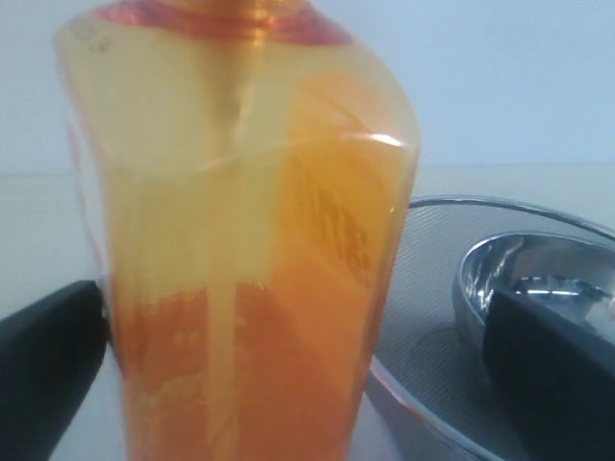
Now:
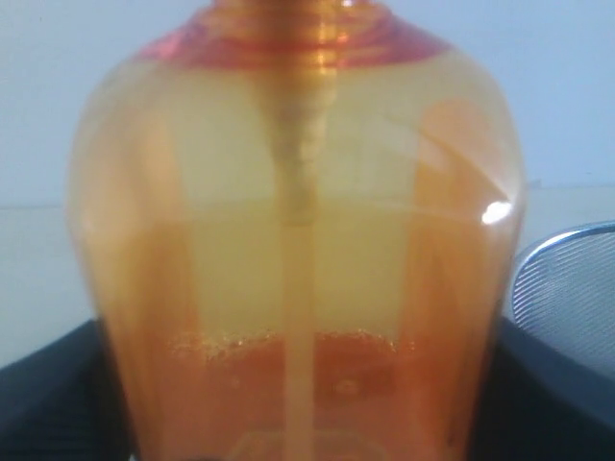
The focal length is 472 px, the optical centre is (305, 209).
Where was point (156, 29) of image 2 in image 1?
out of view
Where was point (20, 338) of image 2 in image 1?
out of view
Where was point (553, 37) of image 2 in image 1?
[390, 37]
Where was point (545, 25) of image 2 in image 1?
[382, 25]
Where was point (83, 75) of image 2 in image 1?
out of view
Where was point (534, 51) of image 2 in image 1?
[374, 48]
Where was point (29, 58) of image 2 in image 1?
out of view
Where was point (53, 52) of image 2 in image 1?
out of view
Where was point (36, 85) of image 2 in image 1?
out of view
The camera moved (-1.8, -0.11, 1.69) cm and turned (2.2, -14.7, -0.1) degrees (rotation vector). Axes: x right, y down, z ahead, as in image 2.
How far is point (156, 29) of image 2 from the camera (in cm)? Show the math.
Match in image 1: out of view, so can't triangulate
Estimated depth ≈ 42.4 cm
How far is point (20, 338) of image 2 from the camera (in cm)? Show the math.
Match in image 1: out of view, so can't triangulate
Estimated depth ≈ 33.2 cm
